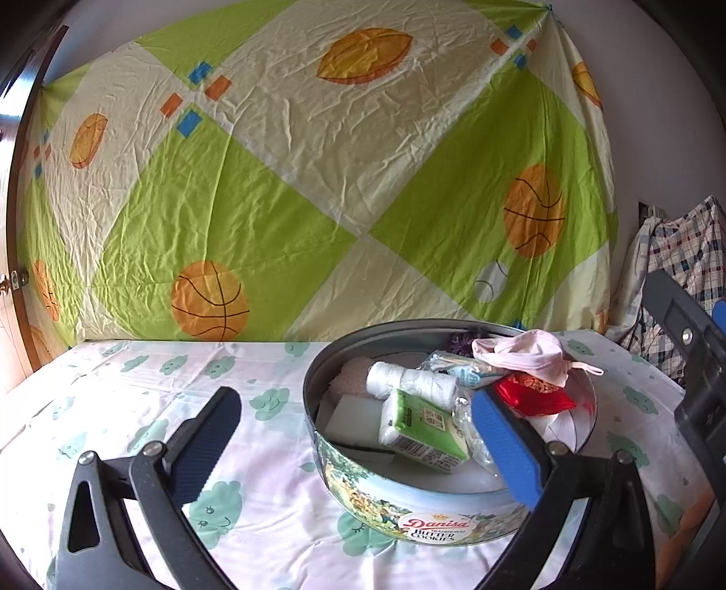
distance from camera to the flat white foam-like block near (352, 415)?
A: 106.7 cm
B: 48.9 cm
C: 22.4 cm
-> C
The shiny red embroidered pouch near (533, 394) and the table near (136, 400): which one is nearer to the camera?
A: the table
B: the shiny red embroidered pouch
-> B
Tell me how far into the scene the green-and-white tissue pack near (421, 428) sits, measured from the camera.
A: 54.3 cm
B: 31.1 cm
C: 17.8 cm
-> C
